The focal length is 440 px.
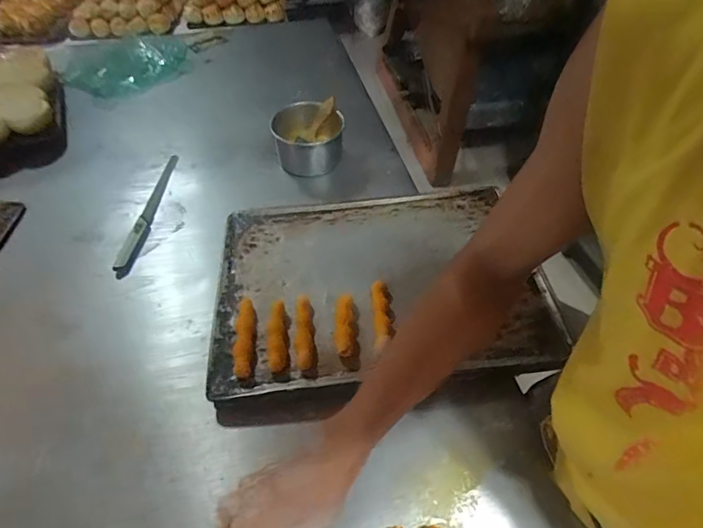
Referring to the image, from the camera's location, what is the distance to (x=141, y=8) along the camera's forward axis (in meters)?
1.465

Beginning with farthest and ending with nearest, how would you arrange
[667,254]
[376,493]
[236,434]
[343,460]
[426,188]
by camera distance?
[426,188], [236,434], [376,493], [343,460], [667,254]

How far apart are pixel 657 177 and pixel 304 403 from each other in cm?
43.1

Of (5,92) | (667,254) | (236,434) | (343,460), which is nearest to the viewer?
(667,254)

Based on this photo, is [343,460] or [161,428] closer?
[343,460]

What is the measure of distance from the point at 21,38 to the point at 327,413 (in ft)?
5.735

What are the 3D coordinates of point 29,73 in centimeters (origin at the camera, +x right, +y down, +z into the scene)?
(-71.1, -42.0, 98.2)

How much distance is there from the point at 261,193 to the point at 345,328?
1.268ft

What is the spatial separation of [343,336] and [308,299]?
8.8 cm

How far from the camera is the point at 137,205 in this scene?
82.0 cm

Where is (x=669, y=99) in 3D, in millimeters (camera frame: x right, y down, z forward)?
(151, -78, 212)

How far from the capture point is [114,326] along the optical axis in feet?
2.086

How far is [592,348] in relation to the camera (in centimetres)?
34.1

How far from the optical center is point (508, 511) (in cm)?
46.1

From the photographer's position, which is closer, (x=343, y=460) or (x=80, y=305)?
(x=343, y=460)

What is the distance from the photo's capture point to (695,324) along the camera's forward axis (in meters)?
0.213

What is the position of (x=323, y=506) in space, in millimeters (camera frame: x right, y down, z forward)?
(-25, 213, 390)

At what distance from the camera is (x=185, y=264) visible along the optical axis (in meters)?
0.721

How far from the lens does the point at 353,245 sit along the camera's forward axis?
2.287 feet

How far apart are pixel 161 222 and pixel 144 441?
0.388 metres

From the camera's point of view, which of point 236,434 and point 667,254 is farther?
point 236,434

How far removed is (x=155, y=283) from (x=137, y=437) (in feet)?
0.802

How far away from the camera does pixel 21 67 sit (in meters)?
0.988
